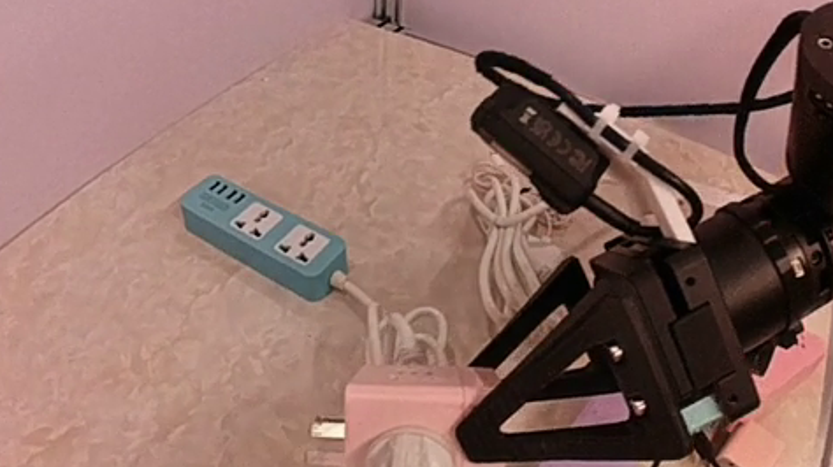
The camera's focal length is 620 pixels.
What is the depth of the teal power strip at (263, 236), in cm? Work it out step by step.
Physical span ≈ 5.5 cm
Edge pixels: (248, 264), (280, 208)
Span in the image = √((280 − 248)² + (264 − 208)²) = 64 px
Depth = focal length × physical span / span in the image = 620 × 5.5 / 64 = 53.3 cm
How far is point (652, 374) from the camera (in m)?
0.19
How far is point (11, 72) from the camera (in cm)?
44.7
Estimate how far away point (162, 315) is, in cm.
46.5
